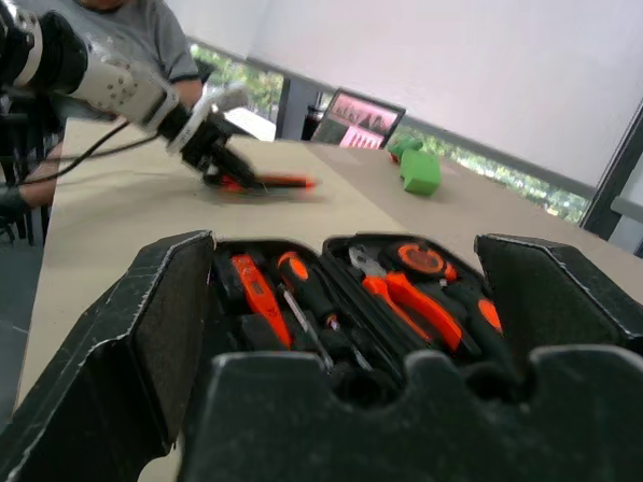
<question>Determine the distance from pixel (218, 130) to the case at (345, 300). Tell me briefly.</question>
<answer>As the crow flies, pixel (218, 130) to the case at (345, 300) is 25.4 centimetres.</answer>
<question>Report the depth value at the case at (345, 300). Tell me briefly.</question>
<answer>The depth of the case at (345, 300) is 32.3 centimetres.</answer>
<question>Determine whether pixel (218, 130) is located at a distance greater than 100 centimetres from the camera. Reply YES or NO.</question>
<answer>NO</answer>
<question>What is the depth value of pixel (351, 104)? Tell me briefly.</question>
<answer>Seen from the camera, pixel (351, 104) lies at a depth of 114.3 centimetres.</answer>
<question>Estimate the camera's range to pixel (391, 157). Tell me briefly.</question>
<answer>In camera coordinates, pixel (391, 157) has a depth of 86.6 centimetres.</answer>
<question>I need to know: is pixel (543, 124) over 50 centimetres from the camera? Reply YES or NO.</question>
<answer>YES</answer>
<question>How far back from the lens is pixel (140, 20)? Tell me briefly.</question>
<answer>The z-distance from the camera to pixel (140, 20) is 106.9 centimetres.</answer>
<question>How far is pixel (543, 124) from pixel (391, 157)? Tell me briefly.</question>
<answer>The actual distance between pixel (543, 124) and pixel (391, 157) is close to 32.5 centimetres.</answer>
